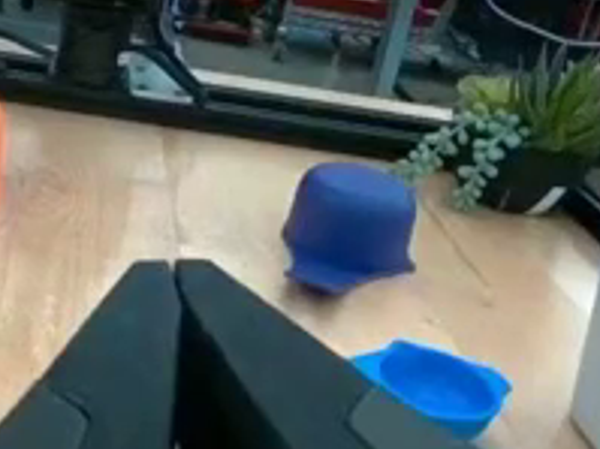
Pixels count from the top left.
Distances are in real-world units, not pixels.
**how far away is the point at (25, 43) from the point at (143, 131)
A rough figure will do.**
6 inches

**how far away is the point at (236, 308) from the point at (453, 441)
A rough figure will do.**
1 inch

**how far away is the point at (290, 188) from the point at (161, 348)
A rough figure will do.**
24 inches

